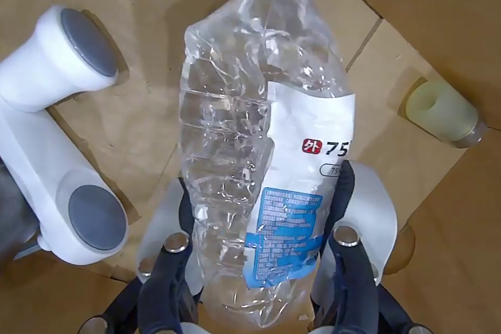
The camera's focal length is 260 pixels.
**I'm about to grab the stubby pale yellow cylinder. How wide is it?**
1.1 inches

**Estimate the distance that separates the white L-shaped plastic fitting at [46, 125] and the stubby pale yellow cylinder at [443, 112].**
7.8 inches

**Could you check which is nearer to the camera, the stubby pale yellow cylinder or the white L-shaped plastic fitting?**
the white L-shaped plastic fitting

